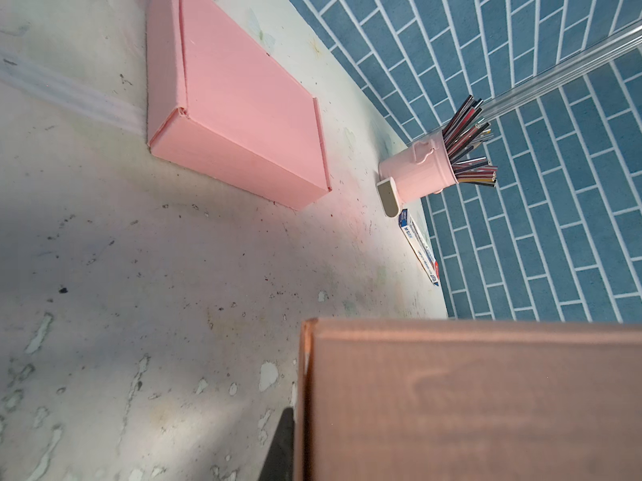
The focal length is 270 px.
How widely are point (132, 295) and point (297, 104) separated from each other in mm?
206

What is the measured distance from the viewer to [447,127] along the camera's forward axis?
0.49 metres

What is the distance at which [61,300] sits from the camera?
0.380 ft

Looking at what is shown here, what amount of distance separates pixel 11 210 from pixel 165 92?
0.10 metres

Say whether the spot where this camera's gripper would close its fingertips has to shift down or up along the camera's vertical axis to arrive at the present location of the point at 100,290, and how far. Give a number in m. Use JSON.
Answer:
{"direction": "up", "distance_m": 0.035}

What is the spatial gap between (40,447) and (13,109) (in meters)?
0.14

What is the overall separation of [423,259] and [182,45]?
0.56 m

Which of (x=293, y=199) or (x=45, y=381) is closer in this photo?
(x=45, y=381)

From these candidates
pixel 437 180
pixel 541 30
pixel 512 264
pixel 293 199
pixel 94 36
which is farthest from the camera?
pixel 512 264

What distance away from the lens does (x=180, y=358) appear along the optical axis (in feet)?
0.49

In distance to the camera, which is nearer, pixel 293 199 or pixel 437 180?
pixel 293 199

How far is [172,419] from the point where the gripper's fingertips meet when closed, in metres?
0.10

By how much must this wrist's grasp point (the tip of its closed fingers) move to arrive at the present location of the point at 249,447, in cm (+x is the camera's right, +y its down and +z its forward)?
(-4.1, 7.1, 7.9)

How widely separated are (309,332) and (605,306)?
2.623 ft

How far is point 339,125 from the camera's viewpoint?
0.45m

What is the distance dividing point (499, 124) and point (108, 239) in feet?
2.94

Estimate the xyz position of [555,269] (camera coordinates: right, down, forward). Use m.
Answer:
(0.528, 0.064, 0.647)

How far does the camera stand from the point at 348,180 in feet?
1.36

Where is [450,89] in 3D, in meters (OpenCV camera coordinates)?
(0.303, -0.331, 0.694)

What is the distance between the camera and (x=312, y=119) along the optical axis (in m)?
0.28

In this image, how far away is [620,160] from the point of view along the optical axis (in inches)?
24.44

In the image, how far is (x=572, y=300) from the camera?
2.040ft

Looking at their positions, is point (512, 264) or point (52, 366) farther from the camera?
point (512, 264)

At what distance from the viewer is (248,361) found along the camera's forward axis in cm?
18.7

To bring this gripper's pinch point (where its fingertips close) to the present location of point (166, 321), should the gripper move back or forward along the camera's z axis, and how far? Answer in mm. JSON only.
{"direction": "forward", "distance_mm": 61}

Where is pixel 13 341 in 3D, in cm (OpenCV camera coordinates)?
(-12.7, 3.9, 10.0)

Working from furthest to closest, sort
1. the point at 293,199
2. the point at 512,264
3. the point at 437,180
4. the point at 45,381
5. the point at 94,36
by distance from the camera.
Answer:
1. the point at 512,264
2. the point at 437,180
3. the point at 293,199
4. the point at 94,36
5. the point at 45,381
